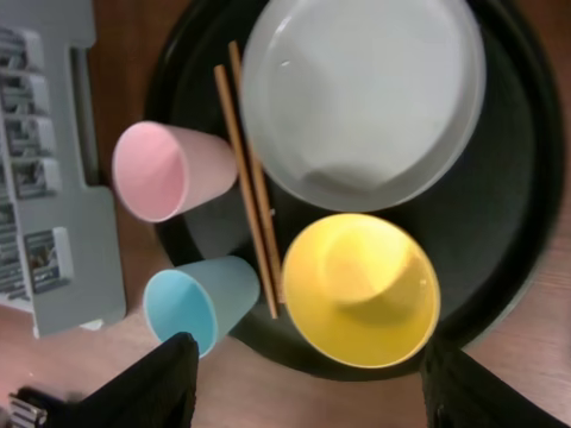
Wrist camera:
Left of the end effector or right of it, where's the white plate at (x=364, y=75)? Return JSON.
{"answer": "right"}

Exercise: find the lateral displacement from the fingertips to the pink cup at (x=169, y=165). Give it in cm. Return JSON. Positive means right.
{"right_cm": -12.1}

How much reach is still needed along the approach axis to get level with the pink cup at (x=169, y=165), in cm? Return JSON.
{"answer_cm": 24.9}

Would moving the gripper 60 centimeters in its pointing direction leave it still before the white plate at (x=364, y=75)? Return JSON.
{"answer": false}

